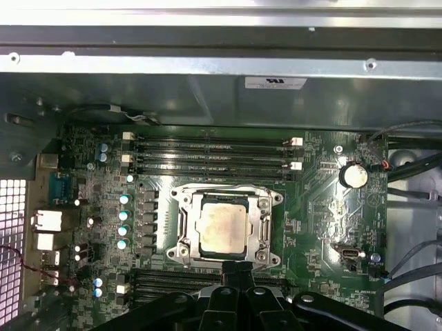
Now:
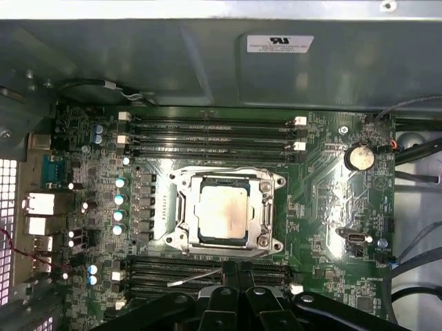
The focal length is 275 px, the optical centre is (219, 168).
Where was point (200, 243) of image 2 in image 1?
[201, 257]
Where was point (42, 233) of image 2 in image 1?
[50, 248]
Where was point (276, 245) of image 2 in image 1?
[274, 260]
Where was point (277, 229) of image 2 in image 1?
[275, 244]
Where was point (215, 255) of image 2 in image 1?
[216, 268]
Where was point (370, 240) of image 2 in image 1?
[363, 255]
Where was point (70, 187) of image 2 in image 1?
[76, 204]
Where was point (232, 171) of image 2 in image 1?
[231, 188]
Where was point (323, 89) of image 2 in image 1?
[318, 114]
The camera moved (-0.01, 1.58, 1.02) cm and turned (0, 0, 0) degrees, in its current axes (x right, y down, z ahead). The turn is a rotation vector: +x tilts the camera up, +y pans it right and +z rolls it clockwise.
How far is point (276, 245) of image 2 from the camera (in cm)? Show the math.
In image 1: (274, 260)
Lens distortion: small
With the camera's turn undone = (274, 260) rotated by (0, 0, 0) degrees = (274, 260)
Disparity in y = 260 - 245 = 15 px
Pixels from centre = 260 - 168 = 92 px
Depth = (focal length * move down - pixels from centre * move ahead) / disparity = (275 * 1.58 - 92 * 1.02) / 15 = (434.5 - 93.84) / 15 = 340.66 / 15 = 22.7 cm
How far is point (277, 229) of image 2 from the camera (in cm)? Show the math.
In image 1: (275, 244)
Lens distortion: small
With the camera's turn undone = (275, 244) rotated by (0, 0, 0) degrees = (275, 244)
Disparity in y = 244 - 229 = 15 px
Pixels from centre = 244 - 168 = 76 px
Depth = (focal length * move down - pixels from centre * move ahead) / disparity = (275 * 1.58 - 76 * 1.02) / 15 = (434.5 - 77.52) / 15 = 356.98 / 15 = 23.8 cm
